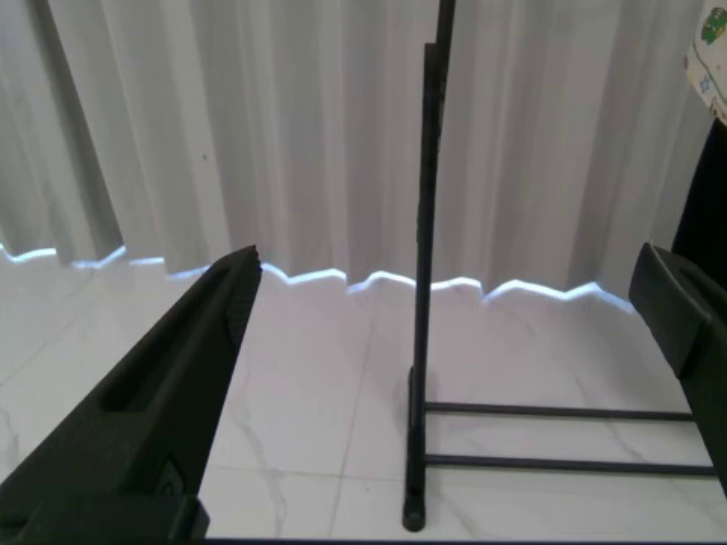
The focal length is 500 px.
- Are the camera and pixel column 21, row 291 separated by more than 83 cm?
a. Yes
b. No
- a. Yes
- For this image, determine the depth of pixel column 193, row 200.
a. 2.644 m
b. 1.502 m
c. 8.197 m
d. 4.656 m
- b. 1.502 m
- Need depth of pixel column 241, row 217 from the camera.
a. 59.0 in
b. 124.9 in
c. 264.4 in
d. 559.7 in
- a. 59.0 in
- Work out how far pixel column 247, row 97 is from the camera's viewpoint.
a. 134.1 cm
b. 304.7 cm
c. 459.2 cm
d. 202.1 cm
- a. 134.1 cm
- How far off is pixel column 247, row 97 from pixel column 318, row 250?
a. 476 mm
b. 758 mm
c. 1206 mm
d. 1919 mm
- a. 476 mm
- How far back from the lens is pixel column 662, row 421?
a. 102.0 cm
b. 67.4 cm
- a. 102.0 cm
